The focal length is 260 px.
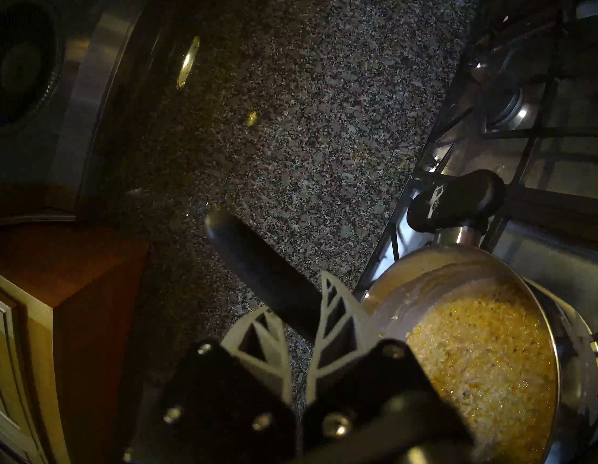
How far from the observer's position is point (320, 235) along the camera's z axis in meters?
0.56

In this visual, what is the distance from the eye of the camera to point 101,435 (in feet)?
1.79

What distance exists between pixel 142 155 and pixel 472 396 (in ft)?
2.00

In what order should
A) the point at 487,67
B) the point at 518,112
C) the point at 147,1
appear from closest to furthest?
the point at 518,112
the point at 487,67
the point at 147,1

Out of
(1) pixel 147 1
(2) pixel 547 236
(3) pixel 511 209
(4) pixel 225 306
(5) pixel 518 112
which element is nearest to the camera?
(2) pixel 547 236

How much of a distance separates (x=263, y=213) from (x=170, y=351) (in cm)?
42.1

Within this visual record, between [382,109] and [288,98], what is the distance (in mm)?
188

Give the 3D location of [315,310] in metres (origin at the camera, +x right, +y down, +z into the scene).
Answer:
(0.007, 0.033, 0.109)

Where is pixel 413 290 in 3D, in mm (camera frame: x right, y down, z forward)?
(102, 53, 227)

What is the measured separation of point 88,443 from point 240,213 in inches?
26.31

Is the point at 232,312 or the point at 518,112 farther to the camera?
the point at 232,312

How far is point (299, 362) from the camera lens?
2.080 ft

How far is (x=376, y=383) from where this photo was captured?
0.06 meters

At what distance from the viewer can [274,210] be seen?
53.6 centimetres

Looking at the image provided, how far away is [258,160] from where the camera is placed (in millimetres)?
509

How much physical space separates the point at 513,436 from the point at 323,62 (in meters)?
0.57

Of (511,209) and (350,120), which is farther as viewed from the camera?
(350,120)

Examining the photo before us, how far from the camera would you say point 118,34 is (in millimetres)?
376

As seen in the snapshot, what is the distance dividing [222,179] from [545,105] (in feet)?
1.68

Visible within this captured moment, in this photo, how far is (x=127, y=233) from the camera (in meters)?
0.53

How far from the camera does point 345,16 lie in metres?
0.45

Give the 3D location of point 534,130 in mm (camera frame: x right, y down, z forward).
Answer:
(252, -107, 232)

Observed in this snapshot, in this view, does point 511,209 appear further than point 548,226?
Yes
